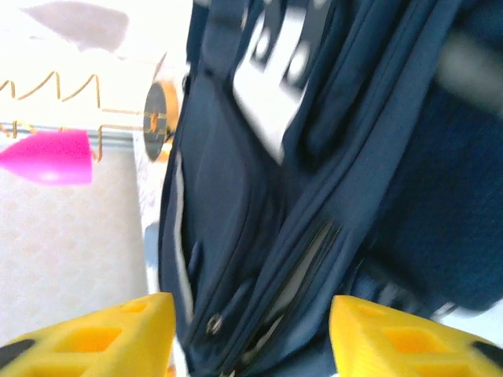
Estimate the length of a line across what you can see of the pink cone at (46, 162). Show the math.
True size ~ 7.5 cm
Edge pixels: (45, 132), (47, 185)
Apparent size = sqrt((47 - 45)**2 + (185 - 132)**2) = 53 px
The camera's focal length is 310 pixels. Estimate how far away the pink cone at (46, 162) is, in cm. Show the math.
Depth = focal length * true size / apparent size = 310 * 7.5 / 53 = 43.9 cm
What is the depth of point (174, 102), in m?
0.549
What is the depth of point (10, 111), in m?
0.476
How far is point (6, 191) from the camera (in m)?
0.696
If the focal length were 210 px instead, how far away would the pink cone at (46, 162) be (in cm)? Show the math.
Depth = focal length * true size / apparent size = 210 * 7.5 / 53 = 29.7 cm
